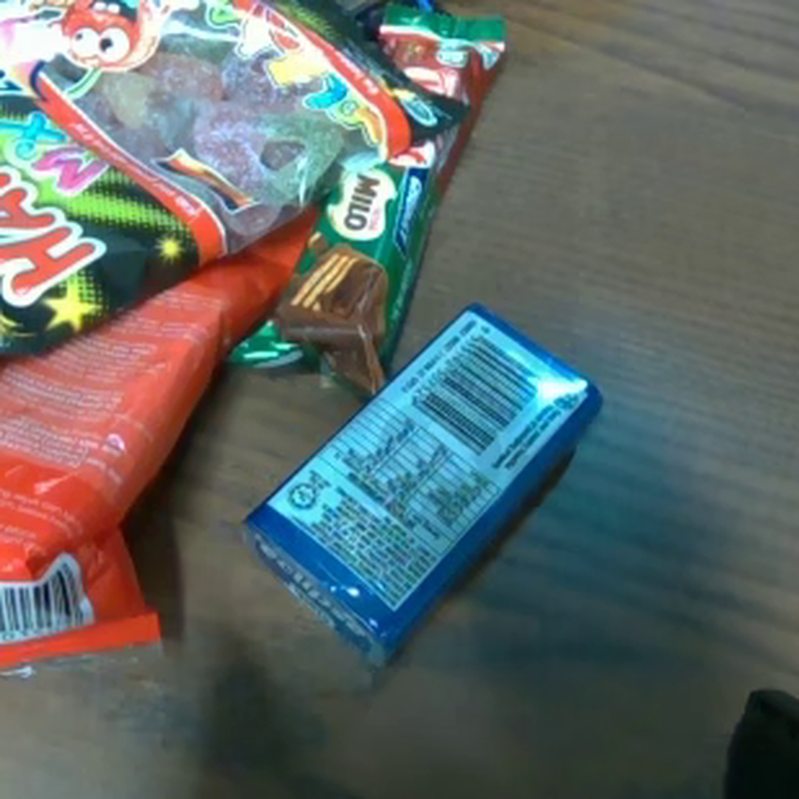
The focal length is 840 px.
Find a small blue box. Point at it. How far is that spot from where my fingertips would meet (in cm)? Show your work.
Where the fingertips would meet: at (328, 732), depth ≈ 9.5 cm
Small blue box: at (386, 515), depth ≈ 17.0 cm
Ahead = object depth − fingertip depth = 17.0 − 9.5 = 7.5 cm
Right of the fingertips ≈ 1.1 cm
Down from the fingertips ≈ -1.7 cm
Straight-line distance = √(ahead² + right² + down²) = √(7.5² + 1.1² + (-1.7)²) = 7.8 cm
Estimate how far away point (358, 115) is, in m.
0.211
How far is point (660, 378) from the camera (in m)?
0.215
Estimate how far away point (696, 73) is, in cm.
27.1
